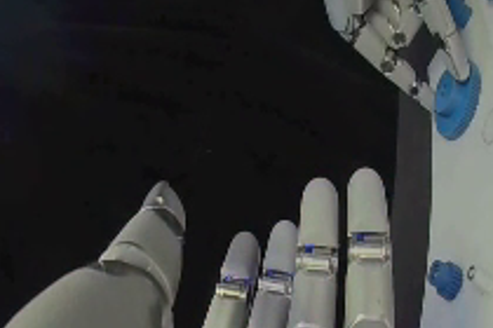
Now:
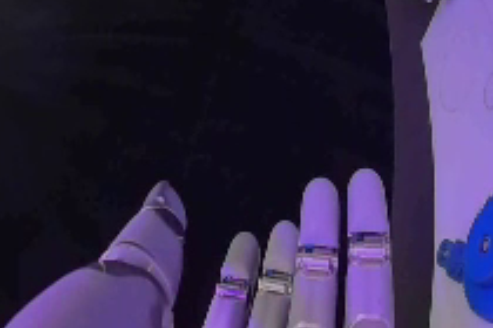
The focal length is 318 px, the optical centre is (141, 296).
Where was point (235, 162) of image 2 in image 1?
[239, 162]
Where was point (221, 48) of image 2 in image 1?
[230, 47]
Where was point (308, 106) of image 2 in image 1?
[312, 111]
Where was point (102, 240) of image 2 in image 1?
[105, 233]
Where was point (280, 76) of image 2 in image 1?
[286, 79]
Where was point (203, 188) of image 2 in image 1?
[206, 185]
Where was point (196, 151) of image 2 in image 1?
[201, 147]
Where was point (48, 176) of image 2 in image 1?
[54, 163]
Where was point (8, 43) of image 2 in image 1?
[17, 27]
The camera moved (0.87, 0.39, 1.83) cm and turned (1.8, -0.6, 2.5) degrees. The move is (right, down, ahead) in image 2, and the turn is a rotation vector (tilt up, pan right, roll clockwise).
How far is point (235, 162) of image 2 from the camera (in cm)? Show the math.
Same point in image 1: (239, 162)
Lens distortion: too large to triangulate
Estimated depth: about 57.0 cm
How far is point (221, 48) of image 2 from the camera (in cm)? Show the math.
Same point in image 1: (230, 47)
Lens distortion: too large to triangulate
Estimated depth: about 64.1 cm
